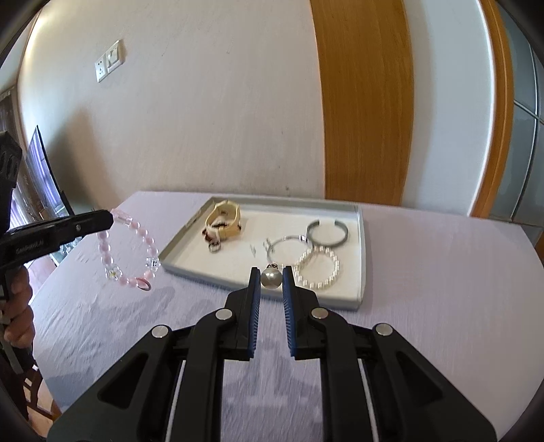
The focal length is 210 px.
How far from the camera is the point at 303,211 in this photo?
37.9 cm

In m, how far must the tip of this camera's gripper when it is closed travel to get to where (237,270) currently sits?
0.178

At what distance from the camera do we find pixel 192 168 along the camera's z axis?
19.94 inches

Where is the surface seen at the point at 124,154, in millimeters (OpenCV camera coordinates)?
(-491, -226, 557)

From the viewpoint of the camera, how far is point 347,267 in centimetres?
27.3

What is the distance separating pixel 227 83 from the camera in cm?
34.7

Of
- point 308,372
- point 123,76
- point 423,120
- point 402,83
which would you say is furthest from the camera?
point 123,76

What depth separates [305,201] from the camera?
1.224ft

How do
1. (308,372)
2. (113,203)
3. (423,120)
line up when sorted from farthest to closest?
(113,203)
(423,120)
(308,372)

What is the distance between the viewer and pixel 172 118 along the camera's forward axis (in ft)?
1.407

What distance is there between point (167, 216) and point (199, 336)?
1.453 feet

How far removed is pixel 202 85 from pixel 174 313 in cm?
42.8

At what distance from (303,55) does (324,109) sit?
0.109 metres

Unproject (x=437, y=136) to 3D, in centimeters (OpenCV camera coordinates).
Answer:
(30.7, -15.6, 26.9)

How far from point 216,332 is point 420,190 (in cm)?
43.8

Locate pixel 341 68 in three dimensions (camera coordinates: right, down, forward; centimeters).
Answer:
(11.5, -24.7, 25.9)

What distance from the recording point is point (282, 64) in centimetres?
29.6

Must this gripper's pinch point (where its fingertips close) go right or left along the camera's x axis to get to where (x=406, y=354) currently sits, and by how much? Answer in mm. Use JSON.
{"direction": "right", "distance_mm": 44}

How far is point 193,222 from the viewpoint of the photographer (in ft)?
1.243

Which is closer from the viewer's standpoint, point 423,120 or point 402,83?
point 402,83

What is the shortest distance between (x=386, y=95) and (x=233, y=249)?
362 mm

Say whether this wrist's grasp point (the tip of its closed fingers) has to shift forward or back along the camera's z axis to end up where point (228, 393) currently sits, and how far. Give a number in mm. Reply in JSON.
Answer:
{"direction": "forward", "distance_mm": 28}

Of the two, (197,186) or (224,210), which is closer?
(224,210)

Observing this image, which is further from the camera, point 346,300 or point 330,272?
point 330,272

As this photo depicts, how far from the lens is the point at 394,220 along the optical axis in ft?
1.103

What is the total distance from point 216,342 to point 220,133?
1.439 ft

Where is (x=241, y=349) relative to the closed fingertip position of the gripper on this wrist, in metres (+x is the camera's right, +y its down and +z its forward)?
(-0.011, 0.008, -0.067)
